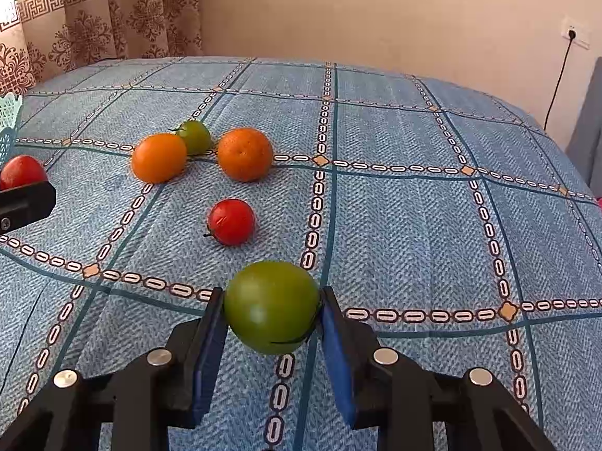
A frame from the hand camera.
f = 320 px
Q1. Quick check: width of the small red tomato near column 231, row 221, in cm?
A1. It measures about 2.7 centimeters.

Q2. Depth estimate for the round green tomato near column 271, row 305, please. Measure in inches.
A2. Close to 4.0 inches.

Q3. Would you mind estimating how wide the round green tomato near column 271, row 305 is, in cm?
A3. 3.2 centimeters or so.

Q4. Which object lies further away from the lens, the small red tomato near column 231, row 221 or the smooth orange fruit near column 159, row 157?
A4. The more distant is the smooth orange fruit.

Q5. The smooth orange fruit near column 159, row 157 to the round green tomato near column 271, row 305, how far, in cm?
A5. My estimate is 16.0 centimeters.

